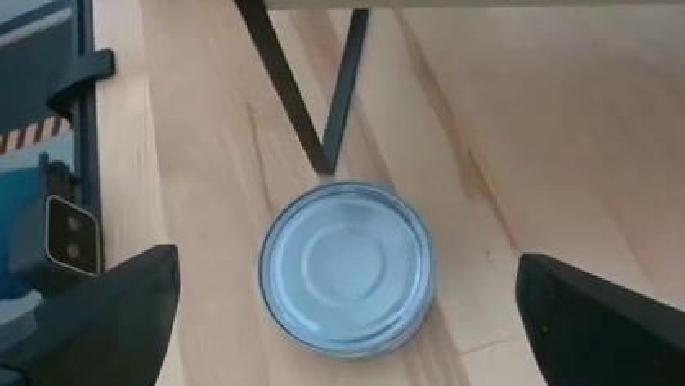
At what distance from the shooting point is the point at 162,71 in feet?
1.249

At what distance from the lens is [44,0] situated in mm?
1847

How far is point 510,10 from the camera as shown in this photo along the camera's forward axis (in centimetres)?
33.9

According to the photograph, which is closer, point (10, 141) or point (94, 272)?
point (94, 272)

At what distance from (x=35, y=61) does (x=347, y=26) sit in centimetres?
174.1

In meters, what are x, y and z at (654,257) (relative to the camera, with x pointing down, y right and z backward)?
(0.030, 0.146, -0.260)

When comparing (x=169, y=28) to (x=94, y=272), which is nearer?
(x=94, y=272)

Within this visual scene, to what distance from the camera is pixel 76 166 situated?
36.0 cm

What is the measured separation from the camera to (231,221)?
315 mm

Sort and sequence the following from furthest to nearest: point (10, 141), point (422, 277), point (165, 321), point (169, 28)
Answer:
point (10, 141)
point (169, 28)
point (422, 277)
point (165, 321)

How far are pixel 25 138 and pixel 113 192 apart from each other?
58.60 inches

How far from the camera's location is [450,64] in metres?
0.331

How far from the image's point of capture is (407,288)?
24.5cm

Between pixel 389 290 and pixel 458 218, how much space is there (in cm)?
6.5

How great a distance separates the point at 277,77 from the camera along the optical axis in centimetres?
22.9

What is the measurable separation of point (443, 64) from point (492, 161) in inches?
2.89

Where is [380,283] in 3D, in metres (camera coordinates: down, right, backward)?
(0.042, 0.017, -0.249)

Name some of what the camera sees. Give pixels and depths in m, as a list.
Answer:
- tabletop (563, 175): 0.287 m
